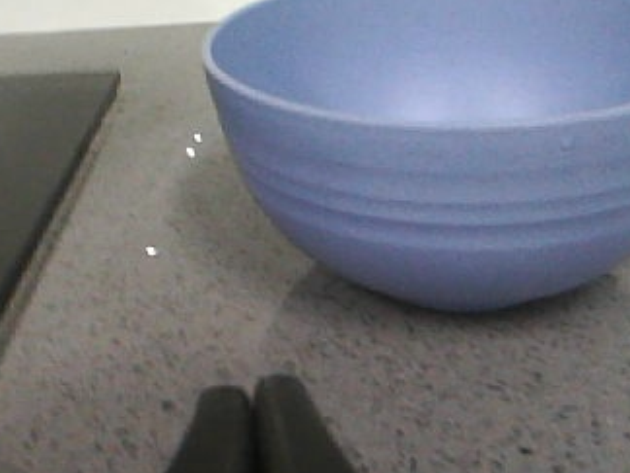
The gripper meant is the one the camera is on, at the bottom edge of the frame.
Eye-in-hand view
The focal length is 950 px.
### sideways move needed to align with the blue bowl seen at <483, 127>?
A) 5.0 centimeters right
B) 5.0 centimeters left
A) 5.0 centimeters right

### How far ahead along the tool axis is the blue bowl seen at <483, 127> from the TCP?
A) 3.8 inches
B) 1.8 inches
A) 3.8 inches

